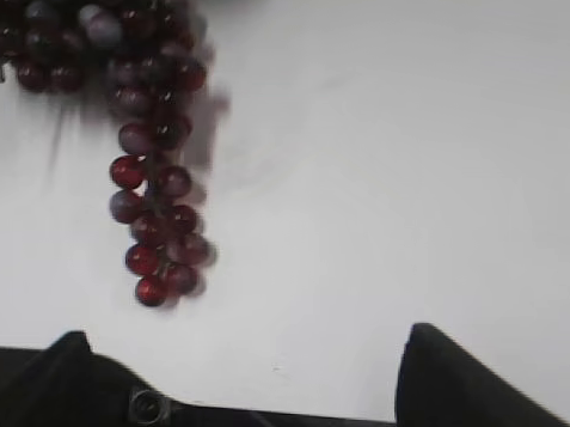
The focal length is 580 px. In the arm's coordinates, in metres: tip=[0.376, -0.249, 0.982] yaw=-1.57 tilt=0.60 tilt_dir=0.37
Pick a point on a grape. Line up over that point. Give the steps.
Grape: pixel (151, 169)
Going straight down, the gripper lands at: (331, 346)
Error right in the picture ≈ -0.085 m
Error up in the picture ≈ 0.090 m
Picture right, in the arm's axes = (cos(yaw), sin(yaw)) = (cos(-1.57), sin(-1.57)) = (0.001, -1.000)
Picture up, in the arm's axes = (-sin(yaw), cos(yaw)) = (1.000, 0.001)
Move = error right · picture right + error up · picture up = -0.085 · (0.001, -1.000) + 0.090 · (1.000, 0.001) = (0.090, 0.085) m
New position = tip + move = (0.376, -0.249) + (0.090, 0.085) = (0.466, -0.164) m
Length of the move = √(0.090² + 0.085²) = 0.124 m
Lined up before moving (within 0.02 m)? 0.124 ≥ 0.02, so no
